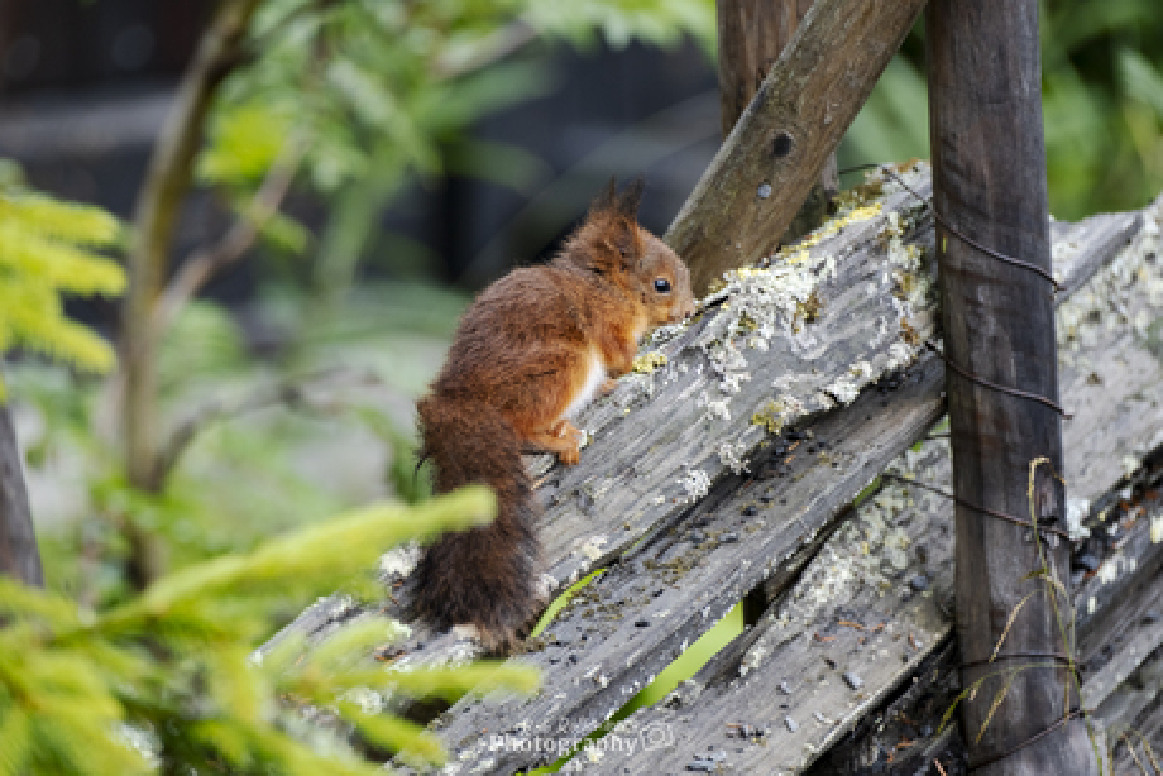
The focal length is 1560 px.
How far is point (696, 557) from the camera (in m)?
0.825
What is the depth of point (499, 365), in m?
0.874
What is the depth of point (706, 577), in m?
0.810
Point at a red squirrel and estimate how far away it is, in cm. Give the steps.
Position in the image: (532, 403)
Edges: (441, 625), (638, 180)
Size in the image = √((638 − 441)² + (625 − 180)²) = 487 px
Real size ≈ 27.5 cm
Depth = focal length × real size ÷ size in the image = 1560 × 27.5 ÷ 487 = 88.1 cm
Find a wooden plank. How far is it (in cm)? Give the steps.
Position in the image: (744, 377)
Edges: (299, 630), (926, 221)
Size in the image = √((926 − 299)² + (630 − 221)²) = 749 px
Real size ≈ 40.6 cm
Depth = focal length × real size ÷ size in the image = 1560 × 40.6 ÷ 749 = 84.6 cm
